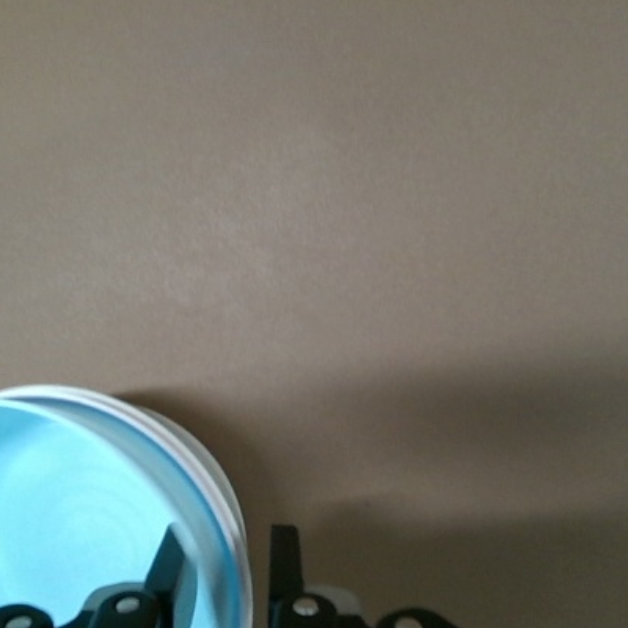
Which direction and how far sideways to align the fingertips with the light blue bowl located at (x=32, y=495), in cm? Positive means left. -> +7
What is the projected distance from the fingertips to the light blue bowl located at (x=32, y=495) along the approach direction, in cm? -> 5
